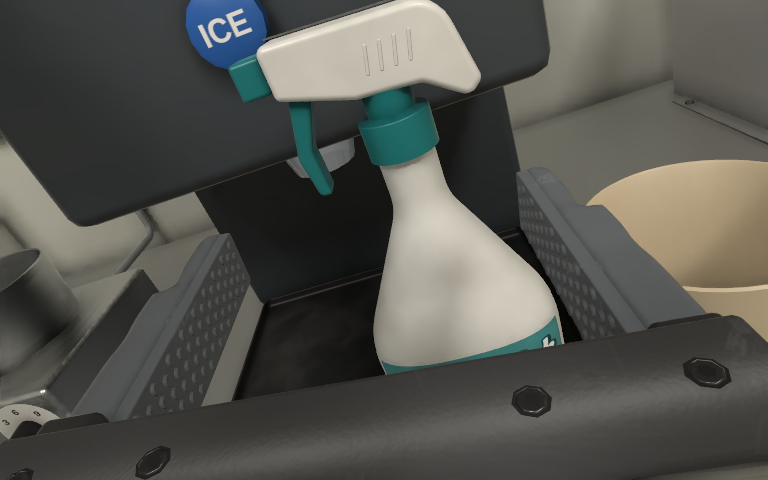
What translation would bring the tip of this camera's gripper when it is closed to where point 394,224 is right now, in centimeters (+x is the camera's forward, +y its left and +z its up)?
(7.7, -0.8, 0.4)

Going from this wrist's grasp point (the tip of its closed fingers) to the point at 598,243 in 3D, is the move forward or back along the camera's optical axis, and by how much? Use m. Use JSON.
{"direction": "back", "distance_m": 0.051}

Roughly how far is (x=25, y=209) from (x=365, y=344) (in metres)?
0.724

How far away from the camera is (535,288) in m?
0.240

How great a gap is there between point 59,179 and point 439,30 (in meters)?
0.247

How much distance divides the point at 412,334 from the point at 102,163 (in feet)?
0.691

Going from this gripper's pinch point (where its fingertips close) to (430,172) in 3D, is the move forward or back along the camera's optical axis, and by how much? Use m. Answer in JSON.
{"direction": "forward", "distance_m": 0.056}

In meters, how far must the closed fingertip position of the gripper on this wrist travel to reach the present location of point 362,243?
0.344

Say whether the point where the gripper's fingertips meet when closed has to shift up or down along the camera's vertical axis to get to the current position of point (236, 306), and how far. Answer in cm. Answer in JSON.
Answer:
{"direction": "down", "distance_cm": 2.4}

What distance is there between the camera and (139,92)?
258 millimetres

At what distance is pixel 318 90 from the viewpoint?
0.189 m

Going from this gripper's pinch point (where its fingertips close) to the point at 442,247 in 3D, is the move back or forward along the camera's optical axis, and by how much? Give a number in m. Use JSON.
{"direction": "forward", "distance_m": 0.066}

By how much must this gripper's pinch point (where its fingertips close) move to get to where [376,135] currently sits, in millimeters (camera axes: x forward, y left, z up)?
(44, 0, 41)

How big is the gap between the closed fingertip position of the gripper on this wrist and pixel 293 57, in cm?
8.1

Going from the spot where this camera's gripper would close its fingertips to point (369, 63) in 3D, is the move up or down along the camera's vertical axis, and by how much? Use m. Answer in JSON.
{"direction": "up", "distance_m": 0.066}

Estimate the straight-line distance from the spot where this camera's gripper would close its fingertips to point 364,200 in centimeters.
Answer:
32.0

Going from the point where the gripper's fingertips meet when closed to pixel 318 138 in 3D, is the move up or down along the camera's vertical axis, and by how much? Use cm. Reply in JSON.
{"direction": "up", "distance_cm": 5.6}

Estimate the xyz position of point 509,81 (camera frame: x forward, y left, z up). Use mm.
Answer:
(261, -71, 89)

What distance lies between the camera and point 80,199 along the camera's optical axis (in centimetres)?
29.0

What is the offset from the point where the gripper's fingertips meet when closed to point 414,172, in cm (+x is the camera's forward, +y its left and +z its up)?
(5.3, -1.6, 2.6)
